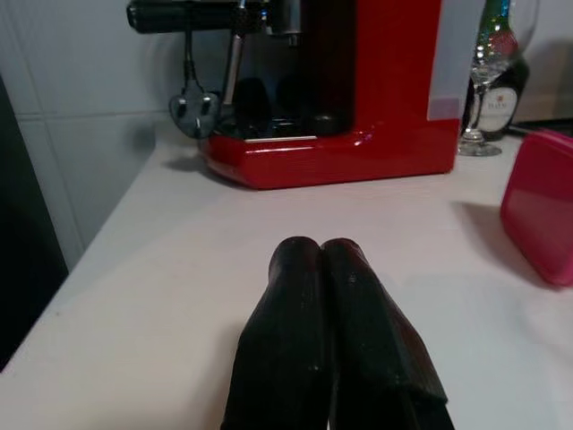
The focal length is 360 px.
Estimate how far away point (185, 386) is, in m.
0.13
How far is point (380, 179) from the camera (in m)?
0.34
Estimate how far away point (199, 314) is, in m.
0.17
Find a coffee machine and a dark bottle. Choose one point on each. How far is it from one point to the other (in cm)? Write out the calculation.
Coffee machine: pixel (364, 107), depth ≈ 31.5 cm
Dark bottle: pixel (502, 98), depth ≈ 43.7 cm
Offset in the image plane ≈ 20.1 cm
Depth offset = 43.7 - 31.5 = 12.2 cm
Total distance = sqrt(offset in the image plane^2 + depth offset^2) = sqrt(20.1^2 + 12.2^2) = 23.5 cm
